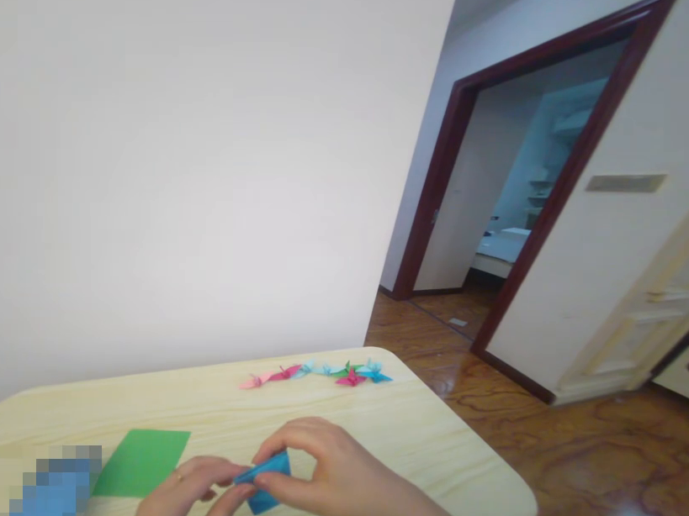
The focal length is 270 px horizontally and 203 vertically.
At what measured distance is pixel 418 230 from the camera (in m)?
2.394

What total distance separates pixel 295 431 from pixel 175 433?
1.023ft

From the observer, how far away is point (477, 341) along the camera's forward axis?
1839 millimetres

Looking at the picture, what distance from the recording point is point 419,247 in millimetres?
2451

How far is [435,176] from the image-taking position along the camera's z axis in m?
2.257

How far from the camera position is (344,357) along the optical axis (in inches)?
23.44

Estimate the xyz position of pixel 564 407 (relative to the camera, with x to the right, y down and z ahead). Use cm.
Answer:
(98.4, 92.8, 142.6)

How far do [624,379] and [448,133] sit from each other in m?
2.113

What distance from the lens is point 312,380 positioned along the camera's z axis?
0.529 meters

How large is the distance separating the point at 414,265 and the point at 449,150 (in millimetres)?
1189

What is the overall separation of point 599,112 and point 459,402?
1.747 meters

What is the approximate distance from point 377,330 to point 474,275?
5.068ft

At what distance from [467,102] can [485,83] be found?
0.481 ft

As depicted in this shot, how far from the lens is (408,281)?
2567mm

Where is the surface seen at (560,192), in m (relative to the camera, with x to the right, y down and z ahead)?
(0.939, -0.389, 1.445)

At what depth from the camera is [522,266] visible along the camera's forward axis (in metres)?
1.626

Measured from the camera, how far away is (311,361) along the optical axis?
0.573 m

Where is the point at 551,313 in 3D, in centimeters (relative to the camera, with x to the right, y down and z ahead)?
(96.8, 36.6, 150.9)
